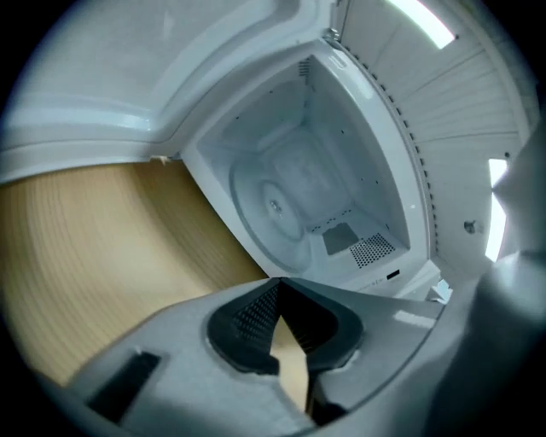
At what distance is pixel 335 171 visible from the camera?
0.36 m

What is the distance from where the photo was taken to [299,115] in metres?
0.27

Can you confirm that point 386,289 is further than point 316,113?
No

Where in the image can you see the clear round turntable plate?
[274,205]

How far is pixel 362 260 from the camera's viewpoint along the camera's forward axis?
0.613 ft

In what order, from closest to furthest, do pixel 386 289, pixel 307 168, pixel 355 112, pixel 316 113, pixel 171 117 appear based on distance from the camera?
pixel 171 117
pixel 355 112
pixel 386 289
pixel 316 113
pixel 307 168

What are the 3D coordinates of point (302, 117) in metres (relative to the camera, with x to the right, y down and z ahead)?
(0.073, -0.265, 0.284)

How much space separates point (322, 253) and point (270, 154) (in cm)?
32.5

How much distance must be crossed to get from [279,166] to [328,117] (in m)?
0.21

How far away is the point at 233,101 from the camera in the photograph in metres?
0.12

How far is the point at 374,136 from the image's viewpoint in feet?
0.39

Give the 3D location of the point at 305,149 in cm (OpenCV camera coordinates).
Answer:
(9.6, -20.9, 36.1)

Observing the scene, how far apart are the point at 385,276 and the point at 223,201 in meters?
0.26

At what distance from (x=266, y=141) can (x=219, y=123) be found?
9.17 inches

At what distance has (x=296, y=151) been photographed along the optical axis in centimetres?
36.8

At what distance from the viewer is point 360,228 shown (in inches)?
10.27

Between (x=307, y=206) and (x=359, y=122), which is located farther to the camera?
(x=307, y=206)

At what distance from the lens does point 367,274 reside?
0.515ft
